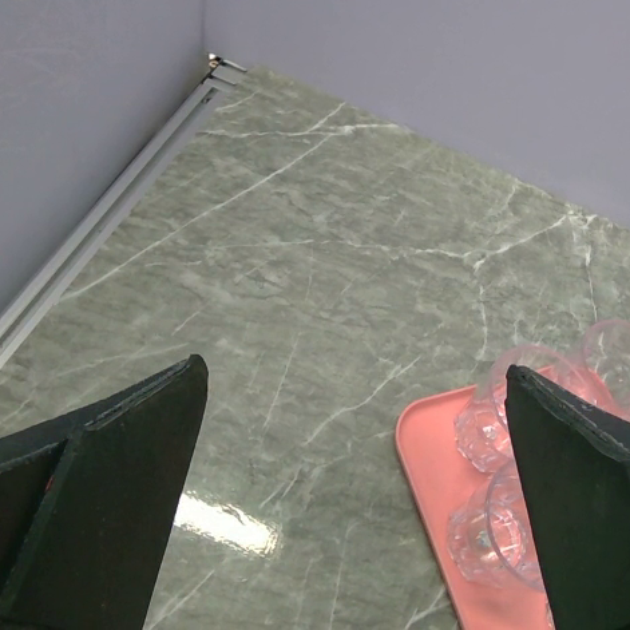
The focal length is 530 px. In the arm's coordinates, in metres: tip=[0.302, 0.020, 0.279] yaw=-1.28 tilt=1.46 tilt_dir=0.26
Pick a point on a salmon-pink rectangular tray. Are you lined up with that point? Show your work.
Salmon-pink rectangular tray: pixel (444, 479)
Going straight down, the gripper lands at: (262, 537)
Error right in the image ≈ 0.136 m
Error up in the image ≈ 0.051 m
Image right, in the arm's axes = (cos(yaw), sin(yaw)) = (cos(-1.28), sin(-1.28)) = (0.287, -0.958)
Image up, in the arm's axes = (-sin(yaw), cos(yaw)) = (0.958, 0.287)
Move = error right × image right + error up × image up = 0.136 × (0.287, -0.958) + 0.051 × (0.958, 0.287) = (0.088, -0.116) m
Target = tip + move = (0.302, 0.020) + (0.088, -0.116) = (0.390, -0.096) m
Distance to move = √(0.088² + (-0.116)²) = 0.146 m
Lined up (within 0.02 m)? 0.146 ≥ 0.02, so no
